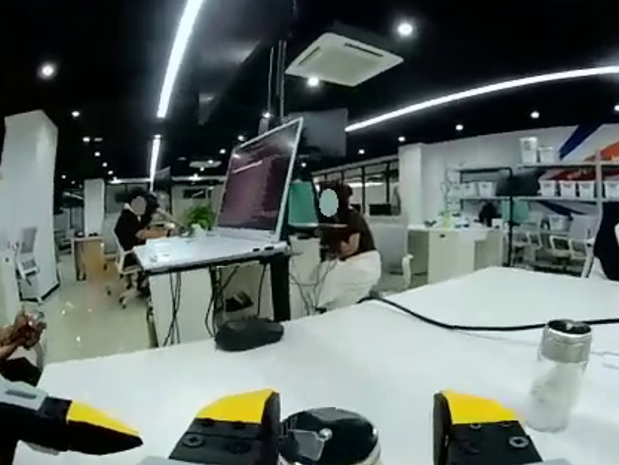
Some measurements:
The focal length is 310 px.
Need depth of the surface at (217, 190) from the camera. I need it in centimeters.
around 554.6 cm
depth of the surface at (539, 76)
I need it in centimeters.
around 250.4 cm
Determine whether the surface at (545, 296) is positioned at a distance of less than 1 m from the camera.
yes
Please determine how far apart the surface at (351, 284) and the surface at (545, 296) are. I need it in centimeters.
around 154.3 cm
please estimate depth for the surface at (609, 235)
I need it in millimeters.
around 686 mm
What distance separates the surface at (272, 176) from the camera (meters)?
around 0.606 m
